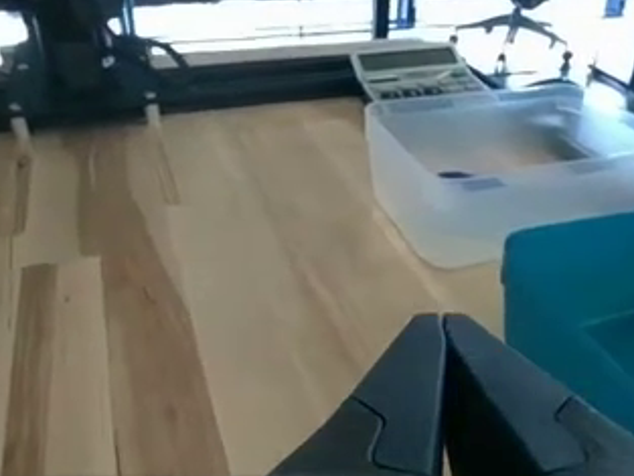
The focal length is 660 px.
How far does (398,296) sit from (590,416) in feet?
1.037

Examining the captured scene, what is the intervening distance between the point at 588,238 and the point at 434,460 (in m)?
0.298

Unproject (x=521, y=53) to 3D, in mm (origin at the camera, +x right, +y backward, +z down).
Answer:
(1093, -3397, -982)

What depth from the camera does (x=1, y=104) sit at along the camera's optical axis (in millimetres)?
581

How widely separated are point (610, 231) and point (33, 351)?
11.96 inches

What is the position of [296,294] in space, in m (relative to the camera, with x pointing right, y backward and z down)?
(-0.010, -0.387, 0.033)

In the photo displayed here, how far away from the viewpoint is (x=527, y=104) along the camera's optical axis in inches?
20.24

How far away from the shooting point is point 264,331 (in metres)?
0.359

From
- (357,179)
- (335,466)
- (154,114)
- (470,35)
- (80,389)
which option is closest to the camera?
(335,466)

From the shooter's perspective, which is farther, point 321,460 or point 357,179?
point 357,179

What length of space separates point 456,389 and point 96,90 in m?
0.567

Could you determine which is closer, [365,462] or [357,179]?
[365,462]

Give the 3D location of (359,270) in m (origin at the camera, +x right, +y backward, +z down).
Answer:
(0.027, -0.406, 0.020)

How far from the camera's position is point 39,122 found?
0.584m

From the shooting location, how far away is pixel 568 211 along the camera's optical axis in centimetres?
40.8

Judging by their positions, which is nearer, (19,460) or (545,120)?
(19,460)

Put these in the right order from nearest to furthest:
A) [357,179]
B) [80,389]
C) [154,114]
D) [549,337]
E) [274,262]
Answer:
[549,337], [80,389], [274,262], [357,179], [154,114]

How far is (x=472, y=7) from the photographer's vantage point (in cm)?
351.6

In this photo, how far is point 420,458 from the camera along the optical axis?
6.1 cm

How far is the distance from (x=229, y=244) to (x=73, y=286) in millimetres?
95

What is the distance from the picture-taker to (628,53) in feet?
11.096

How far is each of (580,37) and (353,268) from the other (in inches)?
140.47

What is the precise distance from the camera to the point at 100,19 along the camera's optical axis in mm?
574
